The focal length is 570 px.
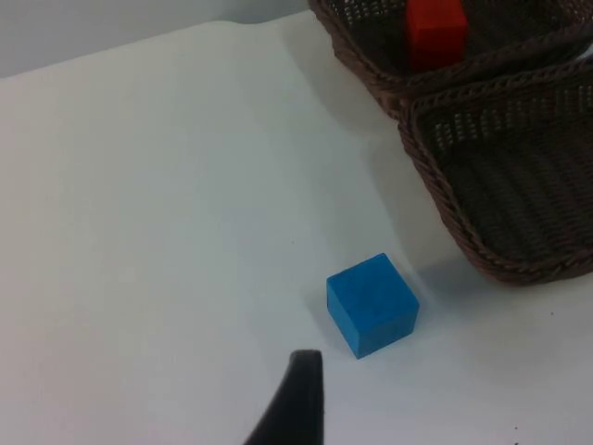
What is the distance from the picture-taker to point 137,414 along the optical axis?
414mm

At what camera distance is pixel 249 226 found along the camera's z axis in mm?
506

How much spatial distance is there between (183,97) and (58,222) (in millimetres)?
186

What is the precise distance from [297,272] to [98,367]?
172 millimetres

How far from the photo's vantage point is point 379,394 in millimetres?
413

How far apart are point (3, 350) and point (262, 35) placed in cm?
42.7

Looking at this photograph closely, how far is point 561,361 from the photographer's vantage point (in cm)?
42.0

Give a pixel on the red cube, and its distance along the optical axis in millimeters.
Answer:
(435, 28), 539 millimeters

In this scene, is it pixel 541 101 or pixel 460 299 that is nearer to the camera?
pixel 460 299

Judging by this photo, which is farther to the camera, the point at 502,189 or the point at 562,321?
the point at 502,189

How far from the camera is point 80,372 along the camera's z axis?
43.5 centimetres

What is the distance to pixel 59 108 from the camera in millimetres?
606

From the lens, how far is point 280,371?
42.7 cm

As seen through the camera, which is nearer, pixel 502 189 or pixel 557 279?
pixel 557 279

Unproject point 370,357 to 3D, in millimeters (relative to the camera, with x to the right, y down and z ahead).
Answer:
(53, 94, 430)

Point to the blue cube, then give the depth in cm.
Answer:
(371, 304), 39.9 cm

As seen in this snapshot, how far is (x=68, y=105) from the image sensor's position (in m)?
0.608

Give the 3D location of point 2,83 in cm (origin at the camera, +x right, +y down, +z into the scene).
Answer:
(-32.9, -16.5, 63.4)

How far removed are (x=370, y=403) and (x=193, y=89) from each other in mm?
380
